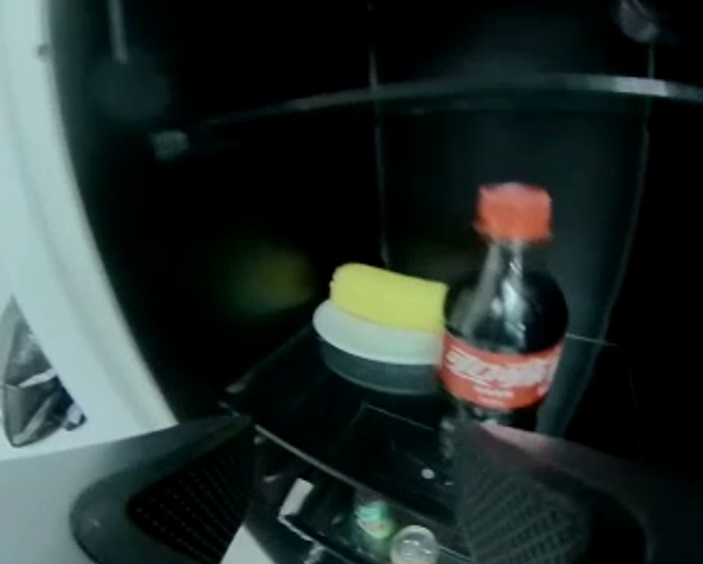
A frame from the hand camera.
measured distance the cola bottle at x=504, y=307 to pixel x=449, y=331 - 1.1 in.
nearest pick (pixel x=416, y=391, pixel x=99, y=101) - Pixel x=99, y=101.
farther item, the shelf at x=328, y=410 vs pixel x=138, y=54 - The shelf at x=328, y=410.
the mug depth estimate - No mug in this image.
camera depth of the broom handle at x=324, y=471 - Not visible.
